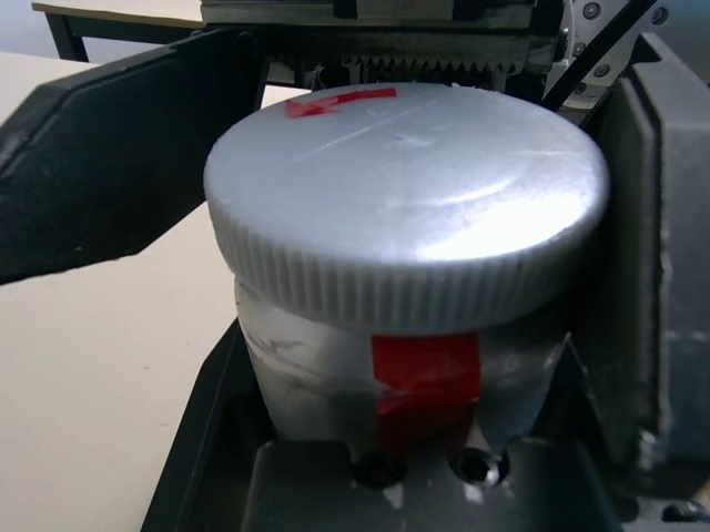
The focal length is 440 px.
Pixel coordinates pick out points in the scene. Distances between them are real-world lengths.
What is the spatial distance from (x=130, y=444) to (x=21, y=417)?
0.054 meters

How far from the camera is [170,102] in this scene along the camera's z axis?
89 mm

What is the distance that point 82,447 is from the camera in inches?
7.47

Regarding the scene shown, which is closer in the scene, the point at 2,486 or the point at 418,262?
the point at 418,262

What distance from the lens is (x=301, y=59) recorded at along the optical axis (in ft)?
0.374

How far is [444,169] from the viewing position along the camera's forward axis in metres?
0.067

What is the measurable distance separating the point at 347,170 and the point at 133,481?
7.04 inches

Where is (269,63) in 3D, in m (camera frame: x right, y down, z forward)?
(-0.023, -0.053, 0.114)

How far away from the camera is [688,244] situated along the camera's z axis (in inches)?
1.83

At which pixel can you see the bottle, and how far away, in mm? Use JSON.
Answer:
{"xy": [388, 377], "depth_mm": 65}

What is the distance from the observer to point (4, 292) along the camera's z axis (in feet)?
0.844

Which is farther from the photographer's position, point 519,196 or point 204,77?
point 204,77

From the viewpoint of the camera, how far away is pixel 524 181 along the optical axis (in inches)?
2.49

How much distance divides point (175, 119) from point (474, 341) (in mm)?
74

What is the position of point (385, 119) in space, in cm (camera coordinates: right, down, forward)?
(0.5, -2.7, 8.1)

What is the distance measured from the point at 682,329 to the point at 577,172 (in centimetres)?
3.0

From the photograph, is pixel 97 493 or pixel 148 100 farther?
pixel 97 493

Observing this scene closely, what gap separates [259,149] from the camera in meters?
0.074
